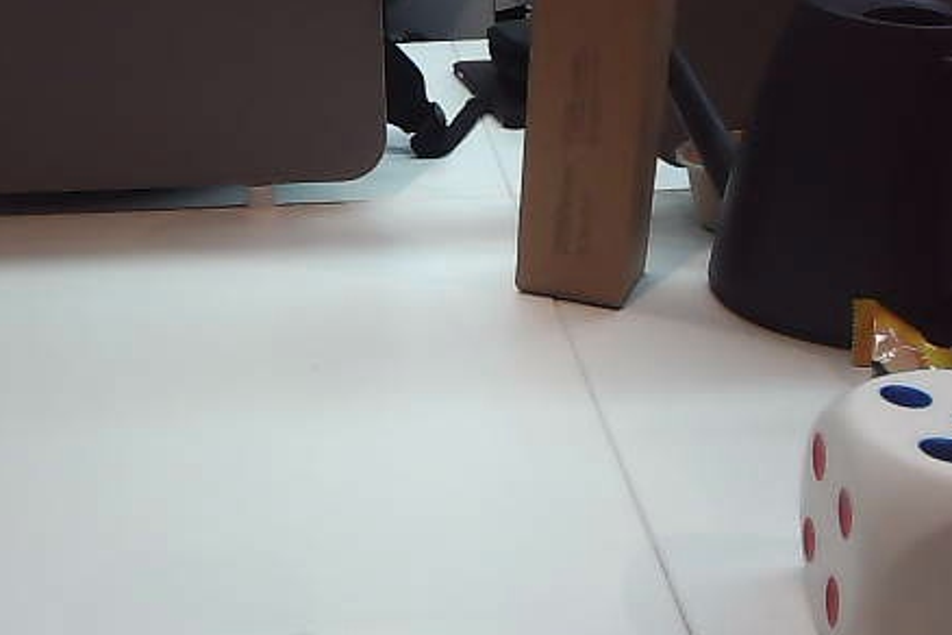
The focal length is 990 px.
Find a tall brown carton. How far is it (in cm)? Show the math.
Pixel: (605, 46)
Opposite edges: (533, 37), (670, 48)
Apparent size = √((670 − 533)² + (48 − 37)²) = 137 px
True size ≈ 7.5 cm
Depth = focal length × true size / apparent size = 990 × 7.5 / 137 = 54.2 cm
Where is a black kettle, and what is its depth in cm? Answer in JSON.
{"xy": [866, 166], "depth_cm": 52.0}
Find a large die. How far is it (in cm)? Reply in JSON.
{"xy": [942, 536], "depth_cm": 28.8}
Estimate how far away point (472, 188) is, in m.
0.839
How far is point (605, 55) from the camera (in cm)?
54.5
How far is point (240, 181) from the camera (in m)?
0.759
